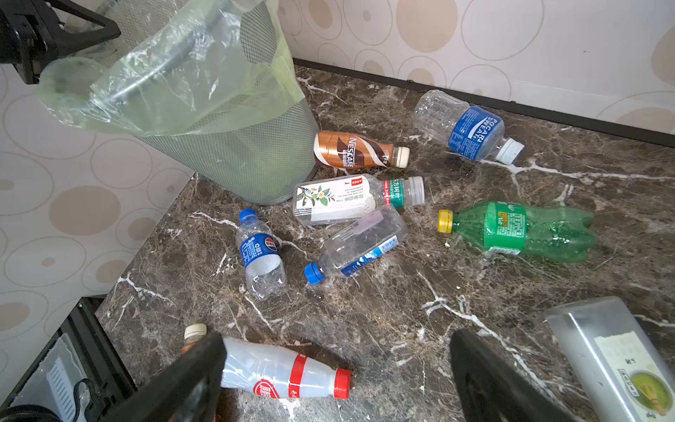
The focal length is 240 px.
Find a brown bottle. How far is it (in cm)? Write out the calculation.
Position in the image: (343, 150)
Endpoints: (314, 147), (408, 157)
Size in the image = sqrt((408 - 314)^2 + (157 - 147)^2) = 95 px
Actual size: about 15.5 cm
Depth = focal length * actual size / size in the image = 240 * 15.5 / 95 = 39.2 cm
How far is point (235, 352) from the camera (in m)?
0.33
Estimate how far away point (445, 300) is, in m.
0.32
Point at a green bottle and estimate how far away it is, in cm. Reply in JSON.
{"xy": [505, 227], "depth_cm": 28.1}
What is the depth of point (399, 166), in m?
0.39
